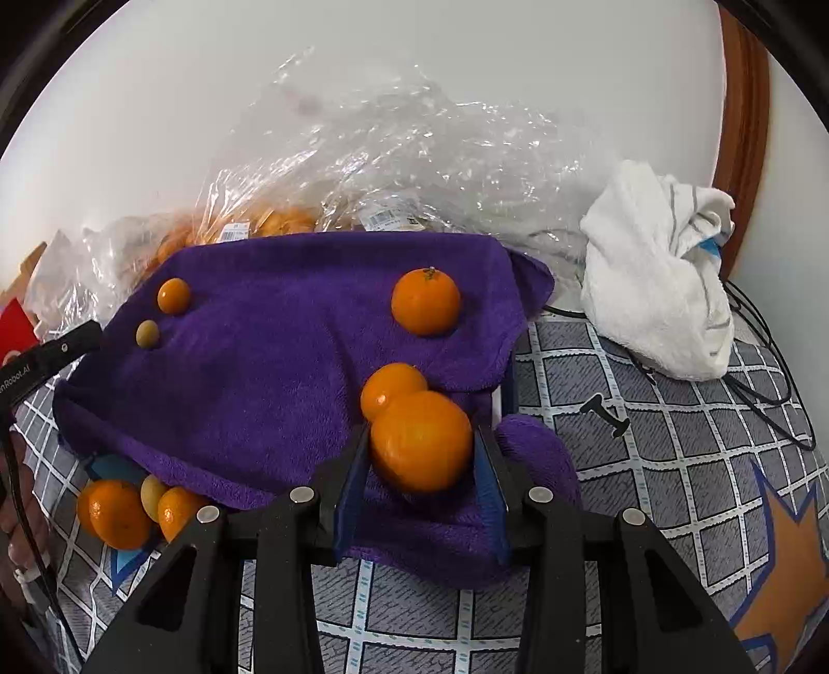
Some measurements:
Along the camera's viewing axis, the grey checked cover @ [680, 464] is 12.7 centimetres out.
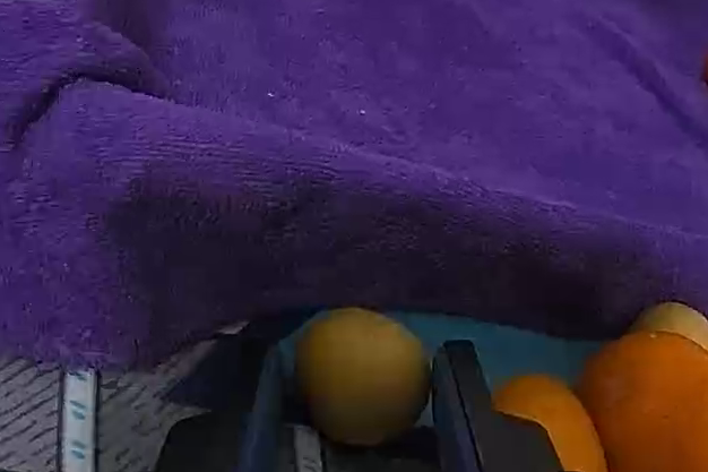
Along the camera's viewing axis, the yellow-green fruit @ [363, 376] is 11.6 centimetres out.
